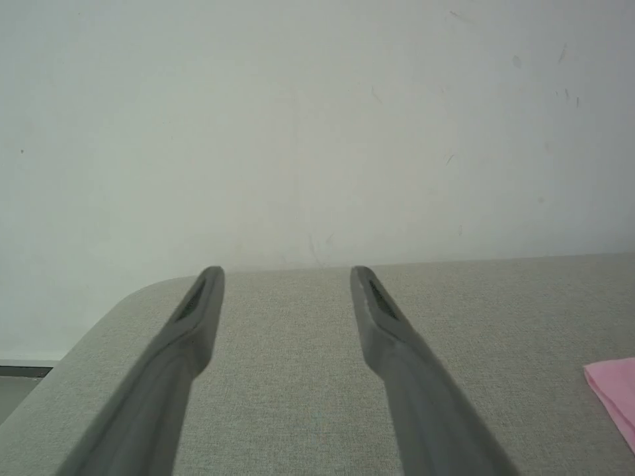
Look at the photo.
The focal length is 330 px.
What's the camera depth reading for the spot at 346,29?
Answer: In camera coordinates, the spot at 346,29 has a depth of 460 mm.
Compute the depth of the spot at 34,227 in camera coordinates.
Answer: The camera is separated from the spot at 34,227 by 630 mm.
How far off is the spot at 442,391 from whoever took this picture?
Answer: The range from the camera to the spot at 442,391 is 62 mm.
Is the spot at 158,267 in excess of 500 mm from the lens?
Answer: Yes.
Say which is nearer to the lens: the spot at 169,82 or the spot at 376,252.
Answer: The spot at 169,82 and the spot at 376,252 differ in depth, and the closer of them is the spot at 169,82.
